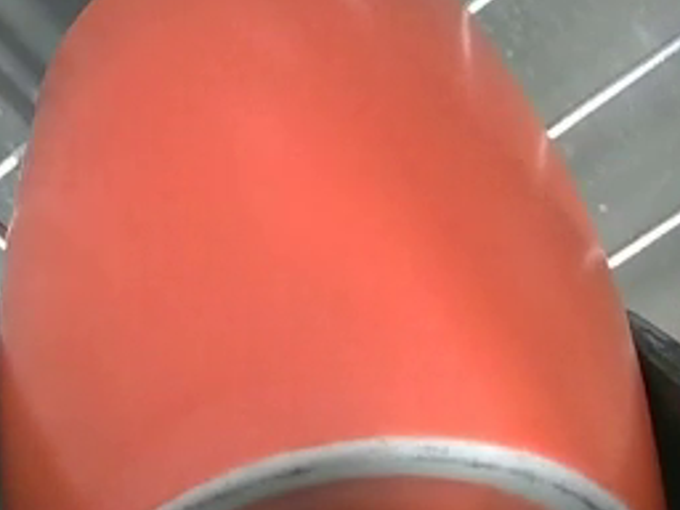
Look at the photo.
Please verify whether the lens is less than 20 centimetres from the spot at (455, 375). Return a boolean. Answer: true
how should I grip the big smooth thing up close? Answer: Gently, by its opposite sides, so it doesn't slip
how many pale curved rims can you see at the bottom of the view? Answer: Just one
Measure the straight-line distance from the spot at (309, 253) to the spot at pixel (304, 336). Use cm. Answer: 0.9 centimetres
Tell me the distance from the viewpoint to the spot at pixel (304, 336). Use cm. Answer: 9.1 centimetres
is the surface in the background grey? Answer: Yes, it's grey with bright white lines across it.
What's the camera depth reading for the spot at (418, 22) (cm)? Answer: 13.2 centimetres
